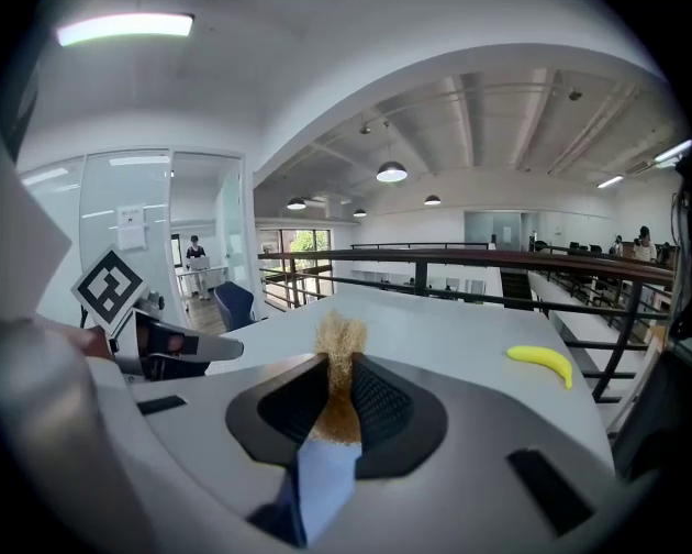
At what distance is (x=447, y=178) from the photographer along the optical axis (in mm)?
4830

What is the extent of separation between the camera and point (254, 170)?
1944 mm

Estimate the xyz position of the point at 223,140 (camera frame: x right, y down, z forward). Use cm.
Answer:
(-165.7, -184.5, 152.4)

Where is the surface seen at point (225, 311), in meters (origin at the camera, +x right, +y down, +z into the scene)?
(-0.800, 0.235, 0.951)

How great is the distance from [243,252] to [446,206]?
20.819 ft

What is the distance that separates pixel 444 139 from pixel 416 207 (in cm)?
281.0

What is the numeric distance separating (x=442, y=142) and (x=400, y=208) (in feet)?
9.89

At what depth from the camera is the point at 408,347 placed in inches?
16.89

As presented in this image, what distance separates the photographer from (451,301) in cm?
69.9

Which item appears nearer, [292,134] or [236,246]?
[292,134]

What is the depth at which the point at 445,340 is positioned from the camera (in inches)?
17.23

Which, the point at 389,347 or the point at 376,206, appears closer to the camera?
the point at 389,347

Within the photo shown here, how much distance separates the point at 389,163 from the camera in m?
2.34

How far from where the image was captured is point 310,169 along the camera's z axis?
4.58m

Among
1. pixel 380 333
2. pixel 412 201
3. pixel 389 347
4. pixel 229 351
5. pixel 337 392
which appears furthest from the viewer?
pixel 412 201

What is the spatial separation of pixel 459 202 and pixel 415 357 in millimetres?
6595

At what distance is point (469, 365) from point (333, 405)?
39.4cm

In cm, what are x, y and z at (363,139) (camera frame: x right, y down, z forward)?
(42.3, -334.9, 331.0)

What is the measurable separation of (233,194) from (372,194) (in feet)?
19.28

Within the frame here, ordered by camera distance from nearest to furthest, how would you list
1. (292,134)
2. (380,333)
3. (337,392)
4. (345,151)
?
(337,392) < (380,333) < (292,134) < (345,151)

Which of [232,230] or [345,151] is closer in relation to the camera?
[232,230]

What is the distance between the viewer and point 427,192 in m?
5.43

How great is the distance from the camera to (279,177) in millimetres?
4725
